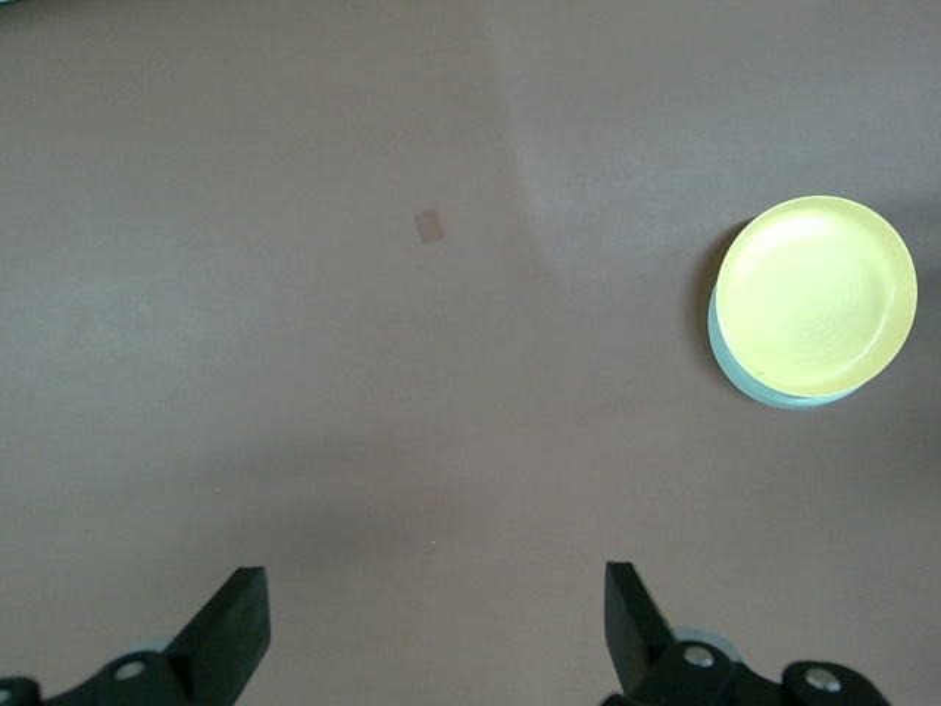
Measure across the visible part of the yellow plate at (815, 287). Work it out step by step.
Physical size: about 18.3 cm
Opposite edges: (816, 196), (816, 394)
Size in pixels = 394 - 196 = 198 px
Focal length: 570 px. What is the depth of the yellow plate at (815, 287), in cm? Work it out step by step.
Depth = focal length * physical size / size in pixels = 570 * 18.3 / 198 = 52.7 cm
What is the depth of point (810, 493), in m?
0.569
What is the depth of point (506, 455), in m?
0.571
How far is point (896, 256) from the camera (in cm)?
51.7
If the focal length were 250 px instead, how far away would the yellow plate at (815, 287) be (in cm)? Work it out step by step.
Depth = focal length * physical size / size in pixels = 250 * 18.3 / 198 = 23.1 cm
